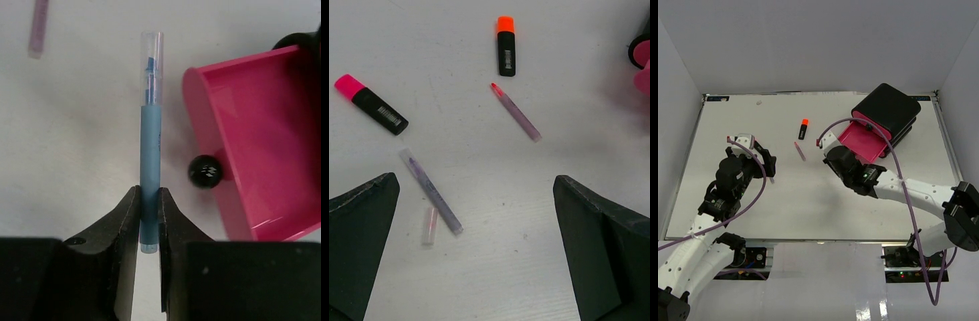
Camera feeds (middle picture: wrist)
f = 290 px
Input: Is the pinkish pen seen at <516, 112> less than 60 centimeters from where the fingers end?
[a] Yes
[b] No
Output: a
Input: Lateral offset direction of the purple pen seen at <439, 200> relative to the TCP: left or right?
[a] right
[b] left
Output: b
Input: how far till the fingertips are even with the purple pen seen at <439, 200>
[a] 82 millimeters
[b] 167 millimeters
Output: a
